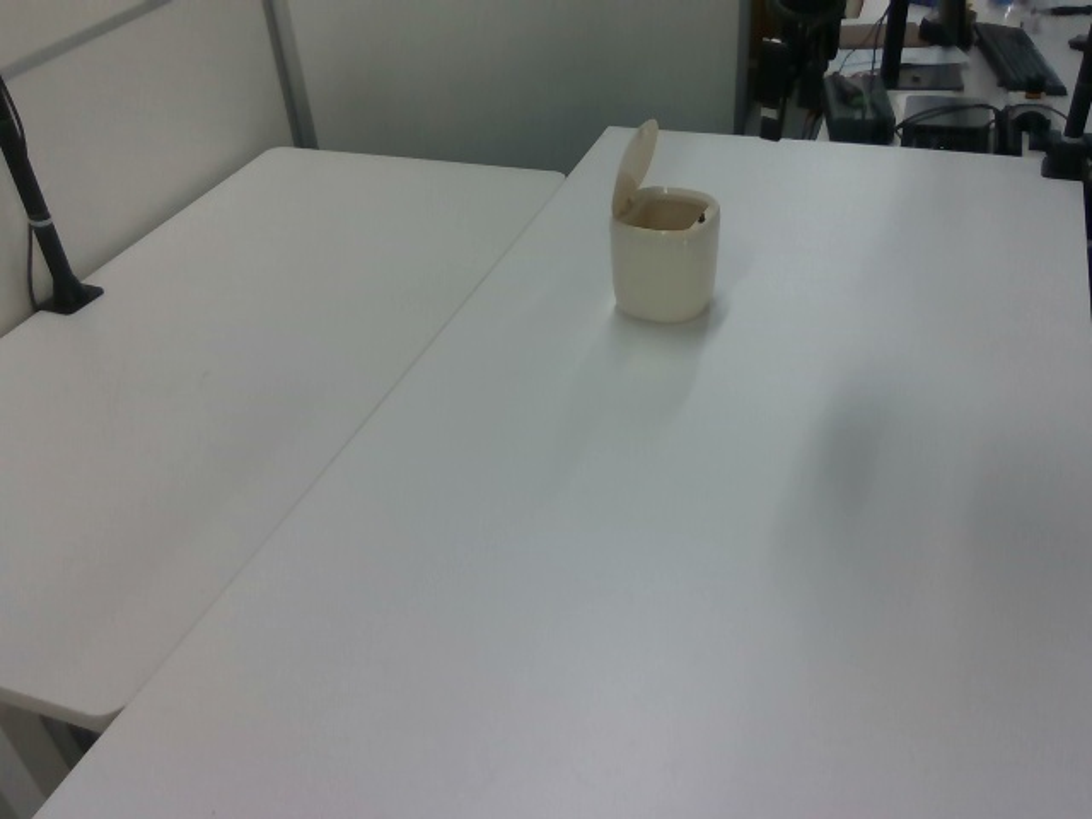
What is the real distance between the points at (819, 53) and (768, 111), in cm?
8.7
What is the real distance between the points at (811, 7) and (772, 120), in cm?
10.8
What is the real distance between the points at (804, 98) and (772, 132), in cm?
10.0
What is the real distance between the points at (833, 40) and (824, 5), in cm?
10.6
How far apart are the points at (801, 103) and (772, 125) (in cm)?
10.2
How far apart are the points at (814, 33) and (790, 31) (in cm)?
4.2
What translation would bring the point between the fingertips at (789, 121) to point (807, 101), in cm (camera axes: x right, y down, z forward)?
2.5, -2.8, 2.4
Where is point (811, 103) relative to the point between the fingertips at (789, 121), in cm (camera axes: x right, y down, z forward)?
2.9, -2.6, 2.2
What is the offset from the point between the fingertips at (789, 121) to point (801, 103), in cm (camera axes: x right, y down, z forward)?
1.9, -2.8, 2.9
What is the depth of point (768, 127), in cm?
103.1
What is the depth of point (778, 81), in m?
0.980
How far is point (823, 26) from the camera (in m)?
1.025
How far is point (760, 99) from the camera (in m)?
0.999
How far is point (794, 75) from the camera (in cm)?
100.2
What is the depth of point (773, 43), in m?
0.969
